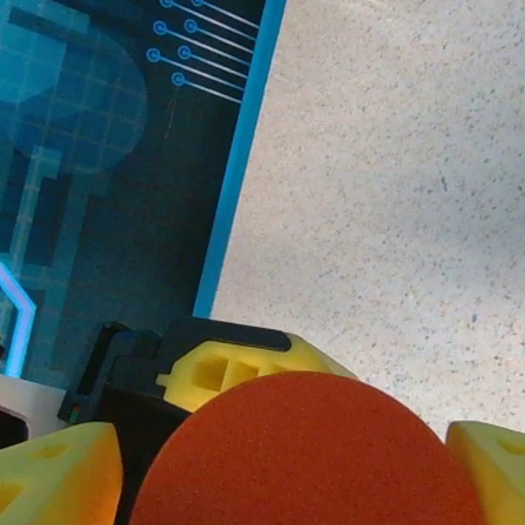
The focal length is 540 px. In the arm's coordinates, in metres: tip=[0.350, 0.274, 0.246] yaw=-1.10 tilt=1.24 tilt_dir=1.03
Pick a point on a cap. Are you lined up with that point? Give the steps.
Cap: at (305, 480)
Going straight down, the gripper lands at: (280, 449)
Error right in the picture ≈ 0.016 m
Error up in the picture ≈ -0.006 m
Picture right, in the arm's axes = (cos(yaw), sin(yaw)) = (cos(-1.10), sin(-1.10)) = (0.454, -0.891)
Picture up, in the arm's axes = (-sin(yaw), cos(yaw)) = (0.891, 0.454)
Move = error right × picture right + error up × picture up = 0.016 × (0.454, -0.891) + (-0.006) × (0.891, 0.454) = (0.002, -0.017) m
Goal = tip + move = (0.350, 0.274) + (0.002, -0.017) = (0.352, 0.257) m
Distance to move = √(0.002² + (-0.017)²) = 0.017 m
Lined up (within 0.02 m)? 0.017 < 0.02, so yes
